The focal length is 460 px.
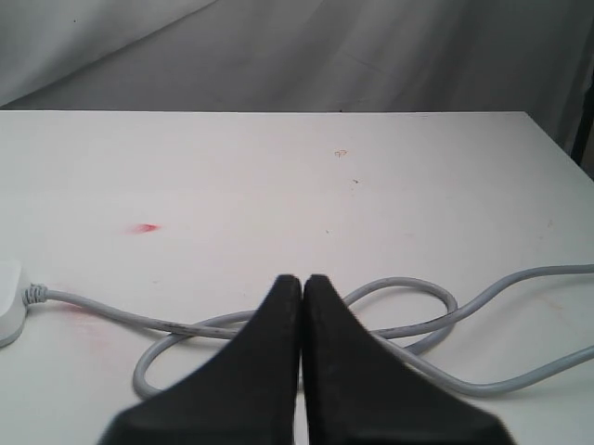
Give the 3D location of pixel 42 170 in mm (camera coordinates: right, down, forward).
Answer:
(-295, -36, 537)

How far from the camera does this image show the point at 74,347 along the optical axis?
0.330 metres

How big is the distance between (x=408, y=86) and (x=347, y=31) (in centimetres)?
17.4

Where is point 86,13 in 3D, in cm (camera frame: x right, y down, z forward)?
(-38.5, -34.5, 85.1)

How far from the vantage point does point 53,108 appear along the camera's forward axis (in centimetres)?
96.1

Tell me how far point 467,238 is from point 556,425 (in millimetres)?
180

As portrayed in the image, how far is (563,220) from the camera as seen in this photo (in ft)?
1.490

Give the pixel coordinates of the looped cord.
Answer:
(408, 288)

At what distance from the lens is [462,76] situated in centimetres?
94.1

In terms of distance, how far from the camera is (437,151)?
574 millimetres

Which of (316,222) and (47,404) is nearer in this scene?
(47,404)

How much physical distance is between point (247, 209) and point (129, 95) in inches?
23.64

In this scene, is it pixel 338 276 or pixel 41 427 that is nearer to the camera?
pixel 41 427

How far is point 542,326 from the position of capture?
13.58 inches

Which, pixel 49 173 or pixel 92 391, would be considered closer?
pixel 92 391

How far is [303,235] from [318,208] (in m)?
0.048

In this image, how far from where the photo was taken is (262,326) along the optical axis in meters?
0.087

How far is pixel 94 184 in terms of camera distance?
20.17 inches
